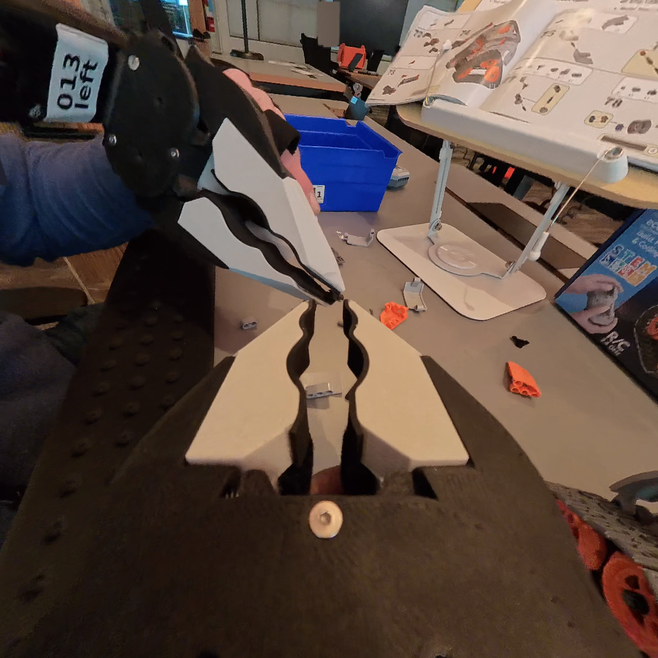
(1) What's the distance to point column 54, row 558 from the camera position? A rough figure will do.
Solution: Maybe 14 centimetres.
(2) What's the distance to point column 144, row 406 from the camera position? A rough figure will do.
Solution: Maybe 20 centimetres.
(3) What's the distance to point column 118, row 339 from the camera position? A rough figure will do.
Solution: Maybe 23 centimetres.
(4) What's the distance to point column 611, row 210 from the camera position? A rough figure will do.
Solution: Maybe 140 centimetres.
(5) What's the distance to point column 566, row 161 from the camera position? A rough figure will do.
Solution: Maybe 25 centimetres.
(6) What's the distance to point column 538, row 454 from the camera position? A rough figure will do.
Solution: Maybe 23 centimetres.
